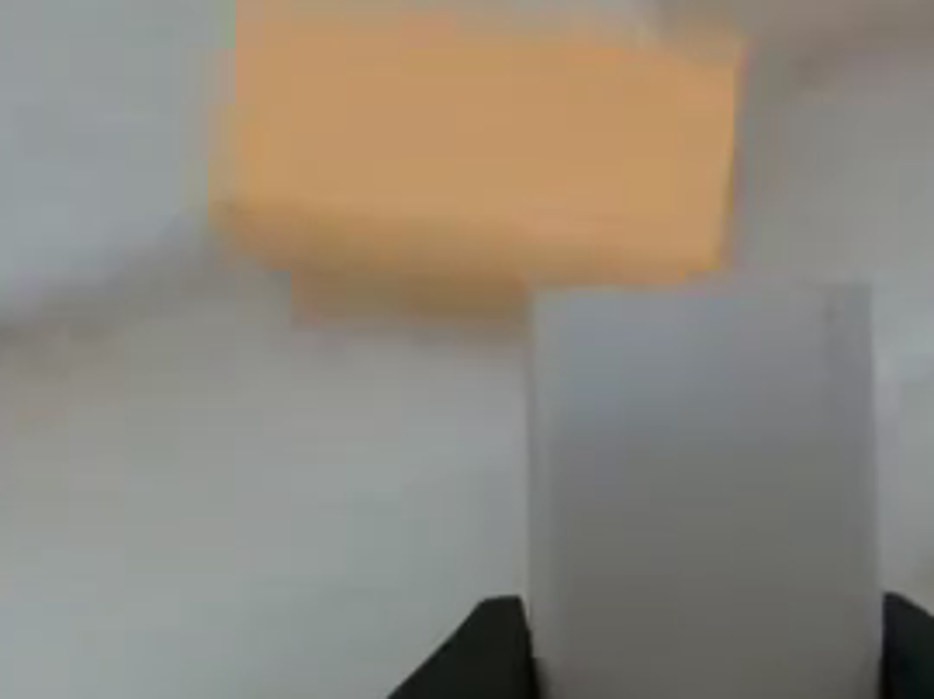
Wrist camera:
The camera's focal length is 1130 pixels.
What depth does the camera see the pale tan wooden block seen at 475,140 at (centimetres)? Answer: 13.1 centimetres
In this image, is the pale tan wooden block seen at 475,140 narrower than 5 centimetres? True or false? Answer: true
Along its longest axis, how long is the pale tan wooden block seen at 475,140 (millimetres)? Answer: 60 millimetres
